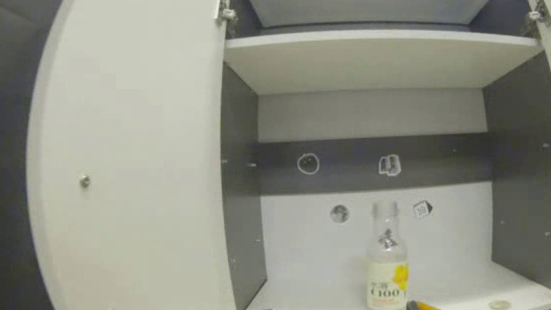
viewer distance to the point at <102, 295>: 16.1 centimetres
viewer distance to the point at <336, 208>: 63.5 centimetres
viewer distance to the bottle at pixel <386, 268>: 39.5 centimetres
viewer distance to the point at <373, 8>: 55.1 centimetres
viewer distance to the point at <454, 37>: 36.2 centimetres
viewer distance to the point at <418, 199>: 60.3 centimetres
